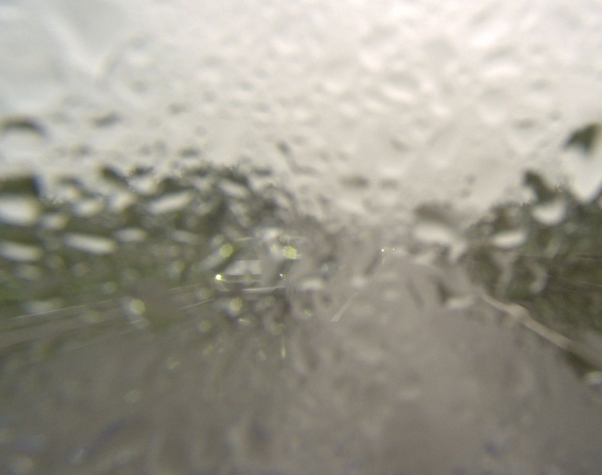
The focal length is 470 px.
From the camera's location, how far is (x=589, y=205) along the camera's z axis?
224 feet

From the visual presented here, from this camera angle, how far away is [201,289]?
22066 millimetres

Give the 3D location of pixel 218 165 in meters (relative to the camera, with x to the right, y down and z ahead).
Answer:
(-8.94, -8.37, 59.02)

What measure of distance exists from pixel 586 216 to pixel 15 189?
72.8 m

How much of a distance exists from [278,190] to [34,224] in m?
52.1

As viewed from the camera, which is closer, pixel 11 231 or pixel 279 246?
pixel 279 246

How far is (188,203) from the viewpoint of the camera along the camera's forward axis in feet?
186

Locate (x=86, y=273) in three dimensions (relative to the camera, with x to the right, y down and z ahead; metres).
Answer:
(-11.03, 1.98, 28.13)

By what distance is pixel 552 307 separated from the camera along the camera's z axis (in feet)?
34.1

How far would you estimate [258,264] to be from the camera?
12159mm

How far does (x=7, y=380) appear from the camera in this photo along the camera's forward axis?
7.29m

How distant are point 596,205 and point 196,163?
58.2 m

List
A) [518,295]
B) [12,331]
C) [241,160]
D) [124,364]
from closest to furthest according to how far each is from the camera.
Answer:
[124,364], [518,295], [12,331], [241,160]

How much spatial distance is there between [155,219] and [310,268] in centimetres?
3264

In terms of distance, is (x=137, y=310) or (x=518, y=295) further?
(x=137, y=310)

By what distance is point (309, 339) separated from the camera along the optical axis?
8573mm

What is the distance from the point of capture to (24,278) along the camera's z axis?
78.8 ft

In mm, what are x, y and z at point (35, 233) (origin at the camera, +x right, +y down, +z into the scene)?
(-13830, -133, 28870)

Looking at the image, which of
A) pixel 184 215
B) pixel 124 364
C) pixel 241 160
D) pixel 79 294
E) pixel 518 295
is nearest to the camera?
pixel 124 364

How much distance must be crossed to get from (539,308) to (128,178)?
39.2m

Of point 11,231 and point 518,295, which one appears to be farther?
point 11,231

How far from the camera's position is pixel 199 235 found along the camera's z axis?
2059 inches

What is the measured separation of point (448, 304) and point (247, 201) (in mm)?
54928
